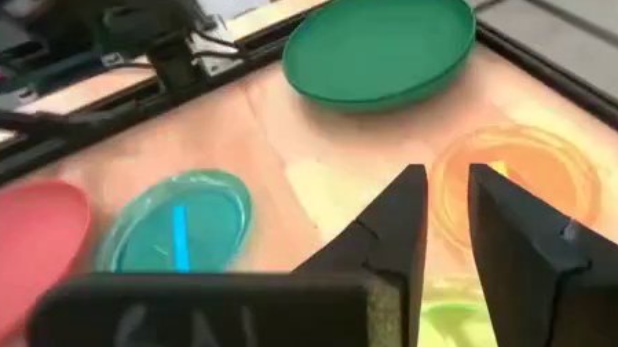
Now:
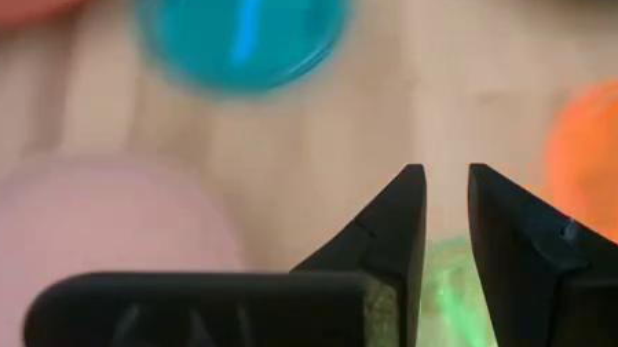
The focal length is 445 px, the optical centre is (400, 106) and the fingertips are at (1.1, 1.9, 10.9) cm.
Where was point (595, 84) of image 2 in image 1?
[437, 156]
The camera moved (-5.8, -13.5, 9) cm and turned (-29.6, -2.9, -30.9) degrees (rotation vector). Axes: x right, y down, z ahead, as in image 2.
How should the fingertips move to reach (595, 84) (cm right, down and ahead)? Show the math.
In image 1: (437, 156)
Lens distortion: small
With the camera's turn undone = (437, 156) rotated by (29.6, 2.9, 30.9) degrees = (494, -53)
Disparity in y = -53 - 84 = -137 px
Pixels from centre = -53 - 106 = -159 px
Depth = (focal length × move down - pixels from centre × move ahead) / disparity = (445 × (-13.5) - (-159) × 9) / (-137) = (-6007.5 - (-1431)) / (-137) = -4576.5 / (-137) = 33.4 cm
Right of the camera = (x - centre x) × depth / focal length = (595 - 400) × 33.4 / 445 = 14.6 cm
Down from the camera = (y - centre y) × depth / focal length = (84 - 106) × 33.4 / 445 = -1.7 cm
From the fingertips = (right, down, depth) - fingertips = (14.6, -1.7, 33.4) - (1.1, 1.9, 10.9) = (13.5, -3.6, 22.5) cm
Between the fingers? no
